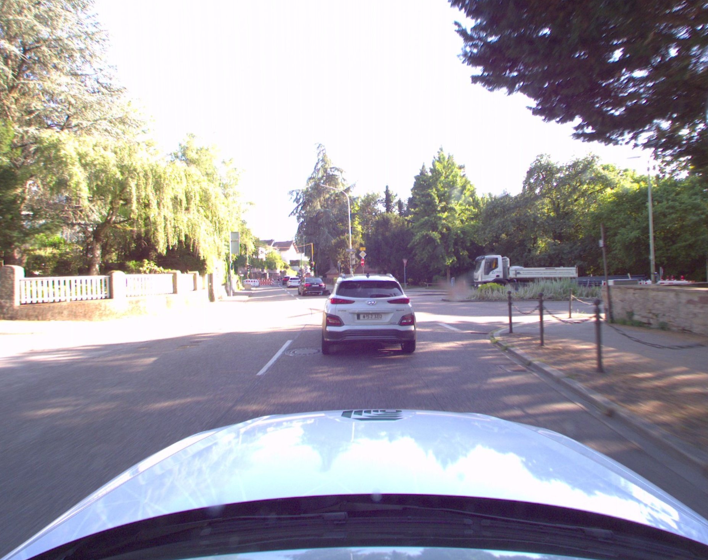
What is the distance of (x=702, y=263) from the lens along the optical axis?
2981 cm

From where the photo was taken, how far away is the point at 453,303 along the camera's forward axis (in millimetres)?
19296

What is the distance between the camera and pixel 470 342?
8.18 m

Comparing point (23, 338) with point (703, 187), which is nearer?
point (703, 187)

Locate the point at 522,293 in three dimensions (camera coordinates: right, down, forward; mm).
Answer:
(9654, 732, 20818)

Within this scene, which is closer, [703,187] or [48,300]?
[703,187]

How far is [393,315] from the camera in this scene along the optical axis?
6.49 metres

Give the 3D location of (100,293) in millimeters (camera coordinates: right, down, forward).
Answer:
(-9224, 460, 13847)

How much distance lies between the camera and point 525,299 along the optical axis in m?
20.3

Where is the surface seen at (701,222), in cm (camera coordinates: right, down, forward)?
(2307, -377, 2354)

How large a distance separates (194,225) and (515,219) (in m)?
28.3

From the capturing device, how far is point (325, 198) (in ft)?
230

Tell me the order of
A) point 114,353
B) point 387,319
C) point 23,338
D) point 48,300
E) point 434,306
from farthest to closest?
1. point 434,306
2. point 48,300
3. point 23,338
4. point 114,353
5. point 387,319

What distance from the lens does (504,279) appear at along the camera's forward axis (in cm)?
2390

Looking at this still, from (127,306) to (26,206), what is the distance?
15.5 feet

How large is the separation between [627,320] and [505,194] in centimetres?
2820

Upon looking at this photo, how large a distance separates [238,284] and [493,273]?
35.2 metres

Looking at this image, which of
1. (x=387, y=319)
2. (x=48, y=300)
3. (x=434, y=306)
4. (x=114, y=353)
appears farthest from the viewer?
(x=434, y=306)

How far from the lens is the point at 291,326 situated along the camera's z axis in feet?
36.1

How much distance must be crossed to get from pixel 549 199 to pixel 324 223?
40.2 metres

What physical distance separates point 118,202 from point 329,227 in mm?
51728

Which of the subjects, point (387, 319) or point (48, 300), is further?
point (48, 300)

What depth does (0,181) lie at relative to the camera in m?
12.9
